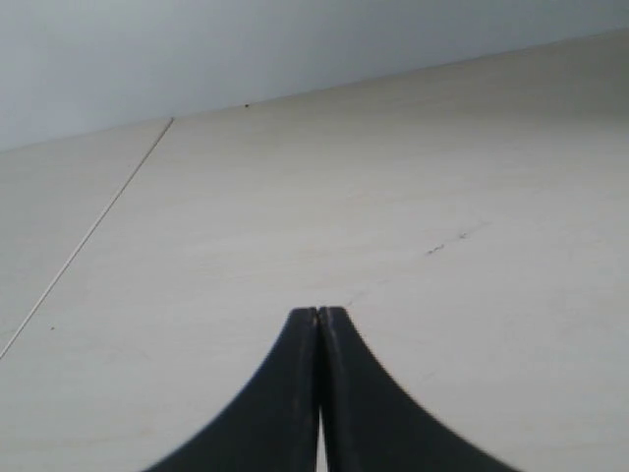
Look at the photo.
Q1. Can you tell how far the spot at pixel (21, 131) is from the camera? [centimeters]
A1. About 77.0 centimeters.

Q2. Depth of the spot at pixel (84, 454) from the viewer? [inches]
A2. About 12.2 inches.

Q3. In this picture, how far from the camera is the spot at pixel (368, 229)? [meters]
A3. About 0.415 meters.

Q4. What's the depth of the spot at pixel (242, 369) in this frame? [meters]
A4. About 0.332 meters.

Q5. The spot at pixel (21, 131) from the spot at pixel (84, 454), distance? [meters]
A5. About 0.625 meters.

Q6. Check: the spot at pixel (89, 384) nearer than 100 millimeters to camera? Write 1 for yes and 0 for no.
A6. 0

